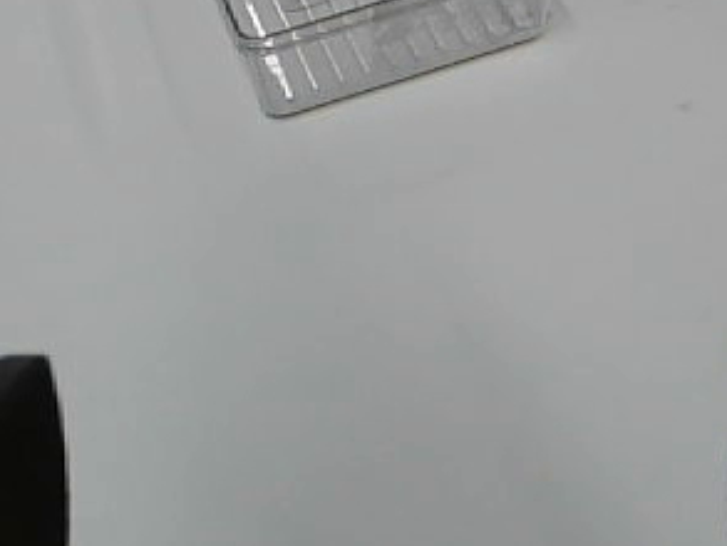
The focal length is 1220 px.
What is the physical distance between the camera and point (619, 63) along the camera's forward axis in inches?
18.88

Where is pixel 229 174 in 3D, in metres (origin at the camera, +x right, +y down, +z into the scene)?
(-0.050, -0.037, 0.458)

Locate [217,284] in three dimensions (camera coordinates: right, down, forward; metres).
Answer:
(-0.051, 0.004, 0.431)

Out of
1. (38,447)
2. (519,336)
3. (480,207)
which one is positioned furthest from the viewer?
(480,207)

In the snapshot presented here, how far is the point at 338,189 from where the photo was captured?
452 mm

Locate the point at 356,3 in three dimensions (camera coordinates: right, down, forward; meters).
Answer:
(-0.003, -0.113, 0.506)

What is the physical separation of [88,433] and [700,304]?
0.674 ft

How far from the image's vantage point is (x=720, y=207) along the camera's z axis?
43.7 cm

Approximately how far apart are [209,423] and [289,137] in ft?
0.393

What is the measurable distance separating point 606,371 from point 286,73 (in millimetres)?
159

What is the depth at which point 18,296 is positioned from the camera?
0.433 metres

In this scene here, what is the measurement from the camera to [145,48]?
19.61 inches

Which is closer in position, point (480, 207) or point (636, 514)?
point (636, 514)

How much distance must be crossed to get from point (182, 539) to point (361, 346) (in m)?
0.083

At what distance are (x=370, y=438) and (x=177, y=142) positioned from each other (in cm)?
14.5

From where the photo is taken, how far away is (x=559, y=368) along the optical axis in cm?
40.6

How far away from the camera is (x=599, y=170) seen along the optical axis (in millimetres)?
450

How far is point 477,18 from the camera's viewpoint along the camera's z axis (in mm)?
465

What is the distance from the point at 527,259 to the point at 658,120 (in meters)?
0.083

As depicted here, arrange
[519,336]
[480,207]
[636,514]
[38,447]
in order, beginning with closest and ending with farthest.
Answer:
[38,447], [636,514], [519,336], [480,207]

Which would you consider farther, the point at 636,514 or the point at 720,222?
the point at 720,222

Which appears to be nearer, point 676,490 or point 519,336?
point 676,490

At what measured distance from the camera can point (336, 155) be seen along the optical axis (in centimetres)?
46.1
